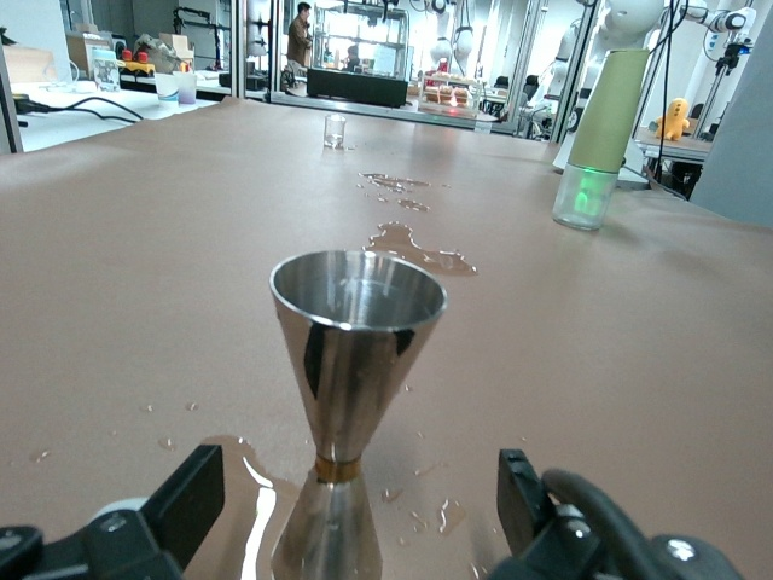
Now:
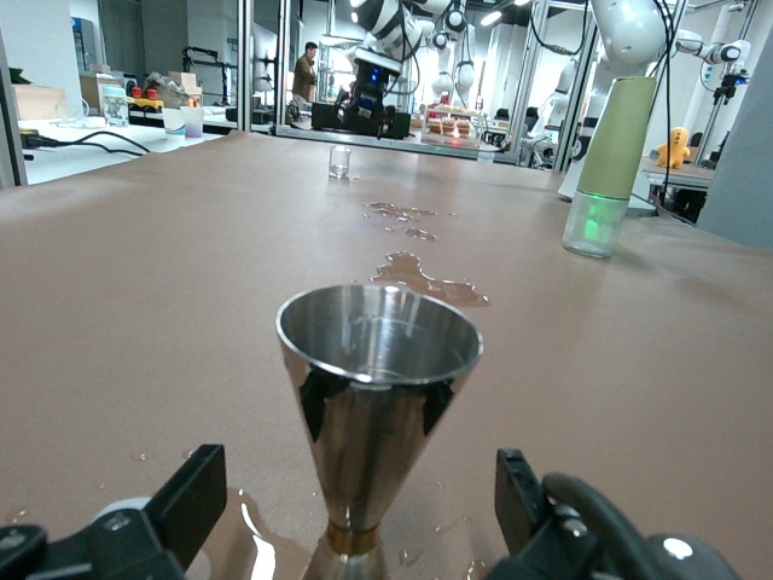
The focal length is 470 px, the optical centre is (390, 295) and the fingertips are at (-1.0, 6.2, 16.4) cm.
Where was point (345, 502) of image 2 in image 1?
[330, 437]
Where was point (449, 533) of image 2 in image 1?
[427, 476]
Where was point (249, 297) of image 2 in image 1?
[245, 265]
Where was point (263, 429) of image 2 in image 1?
[260, 385]
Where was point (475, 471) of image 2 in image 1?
[454, 425]
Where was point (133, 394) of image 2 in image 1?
[138, 353]
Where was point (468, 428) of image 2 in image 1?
[449, 387]
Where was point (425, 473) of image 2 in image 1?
[407, 425]
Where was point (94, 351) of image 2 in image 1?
[98, 314]
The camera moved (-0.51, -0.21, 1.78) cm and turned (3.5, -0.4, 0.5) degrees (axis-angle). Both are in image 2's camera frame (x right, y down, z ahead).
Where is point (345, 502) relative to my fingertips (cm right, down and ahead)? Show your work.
In image 1: (330, 437)
Lens distortion: small
Corrected for the turn = (330, 437) rotated by (-3.5, 0.4, -0.5) degrees = (334, 469)
Shift in y = 469 − 502 = -33 px
Pixels from centre = 469 − 295 = 174 px
Depth = (focal length × move down − pixels from centre × move ahead) ÷ shift = (470 × (-0.21) − 174 × 1.78) ÷ (-33) = (-98.7 − 309.72) ÷ (-33) = -408.42 ÷ (-33) = 12.4 cm
Right of the camera = (x − centre x) × depth ÷ focal length = (345 − 390) × 12.4 ÷ 470 = -1.2 cm
Down from the camera = (y − centre y) × depth ÷ focal length = (502 − 295) × 12.4 ÷ 470 = 5.5 cm
From the fingertips = (right, down, depth) − fingertips = (-1.2, 5.5, 12.4) − (-1.0, 6.2, 16.4) = (-0.2, -0.7, -4.0) cm
Would the fingertips close on that exact spot? maybe
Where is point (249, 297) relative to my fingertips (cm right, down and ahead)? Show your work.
In image 1: (245, 265)
Lens distortion: small
Corrected for the turn = (245, 265) rotated by (-3.5, 0.4, -0.5) degrees = (249, 295)
Shift in y = 295 − 297 = -2 px, too small to triangulate
Depth by eye ≈ 39.7 cm
Right of the camera = (x − centre x) × depth ÷ focal length = (249 − 390) × 39.7 ÷ 470 = -11.9 cm
Down from the camera = (y − centre y) × depth ÷ focal length = (297 − 295) × 39.7 ÷ 470 = 0.2 cm
From the fingertips = (right, down, depth) − fingertips = (-11.9, 0.2, 39.7) − (-1.0, 6.2, 16.4) = (-10.9, -6.0, 23.3) cm
Would the fingertips close on that exact spot? no
